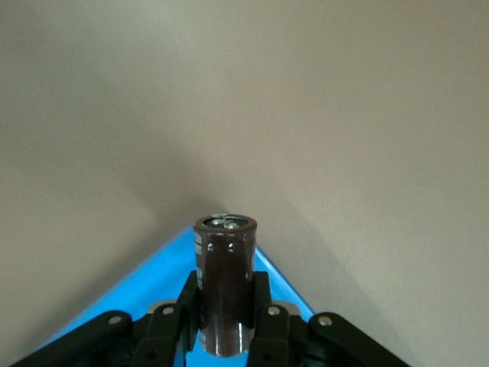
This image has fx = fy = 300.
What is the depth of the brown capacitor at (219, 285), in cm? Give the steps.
Physical span: about 2.5 cm
Edges: (198, 285), (253, 285)
Apparent span = 253 - 198 = 55 px
Distance = focal length * physical span / apparent span = 300 * 2.5 / 55 = 13.6 cm
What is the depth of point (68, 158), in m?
0.230
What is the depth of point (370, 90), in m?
0.237
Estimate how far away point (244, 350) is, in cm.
13.8
